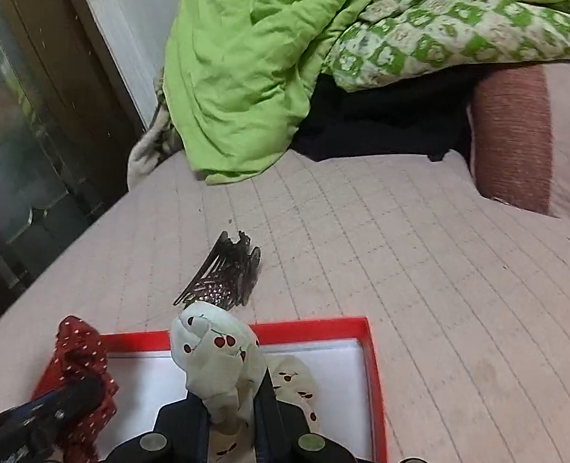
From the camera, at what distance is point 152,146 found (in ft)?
2.070

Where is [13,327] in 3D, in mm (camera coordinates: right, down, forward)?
(-360, 117, 338)

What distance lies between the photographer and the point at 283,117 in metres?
0.451

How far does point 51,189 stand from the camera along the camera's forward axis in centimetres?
72.4

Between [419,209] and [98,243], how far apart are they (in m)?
0.431

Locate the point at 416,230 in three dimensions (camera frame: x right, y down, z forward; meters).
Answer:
(0.132, -0.004, 0.327)

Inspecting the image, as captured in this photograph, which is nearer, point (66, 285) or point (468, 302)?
point (468, 302)

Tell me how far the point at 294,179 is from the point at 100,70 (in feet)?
2.437

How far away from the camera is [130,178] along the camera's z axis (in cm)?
64.1

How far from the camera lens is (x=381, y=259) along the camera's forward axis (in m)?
0.306

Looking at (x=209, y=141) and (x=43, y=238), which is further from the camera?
(x=43, y=238)

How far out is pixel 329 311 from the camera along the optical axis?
0.271 meters

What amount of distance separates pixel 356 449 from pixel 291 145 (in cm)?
41.4

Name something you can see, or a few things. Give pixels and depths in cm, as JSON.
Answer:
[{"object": "tray", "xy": [375, 387], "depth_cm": 18.7}, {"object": "pink quilted bed", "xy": [484, 326], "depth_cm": 22.8}]

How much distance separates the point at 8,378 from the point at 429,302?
1.412 feet

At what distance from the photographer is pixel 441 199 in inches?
14.31

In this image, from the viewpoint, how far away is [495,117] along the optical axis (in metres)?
0.352

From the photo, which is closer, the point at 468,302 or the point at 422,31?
the point at 468,302
